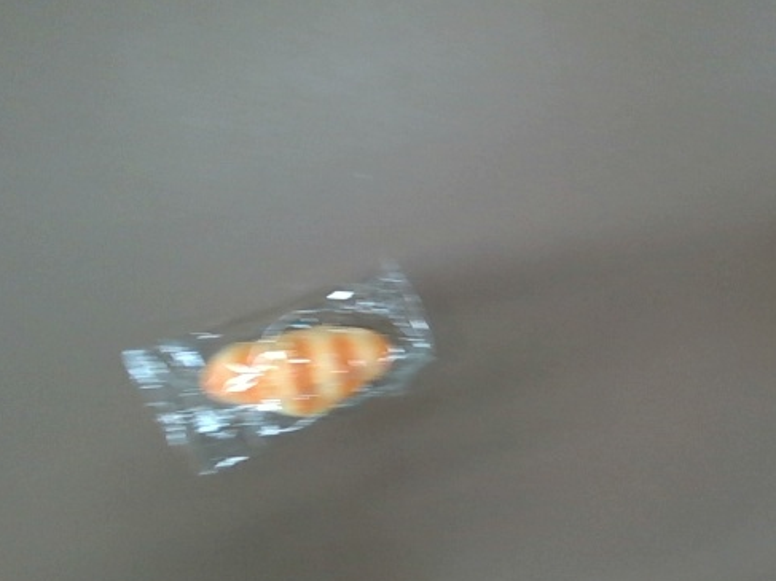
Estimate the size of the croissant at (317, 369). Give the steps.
True size ≈ 14.1 cm
Endpoints: (203, 391), (390, 356)
Size in the image = √((390 - 203)² + (391 - 356)²) = 190 px
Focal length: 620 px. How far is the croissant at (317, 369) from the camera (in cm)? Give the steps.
Distance = focal length · true size / size in the image = 620 · 14.1 / 190 = 46.0 cm
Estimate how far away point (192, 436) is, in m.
0.47
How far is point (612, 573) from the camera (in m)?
0.57
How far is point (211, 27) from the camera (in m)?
0.40
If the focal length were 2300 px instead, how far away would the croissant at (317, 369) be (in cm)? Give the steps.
Distance = focal length · true size / size in the image = 2300 · 14.1 / 190 = 170.7 cm
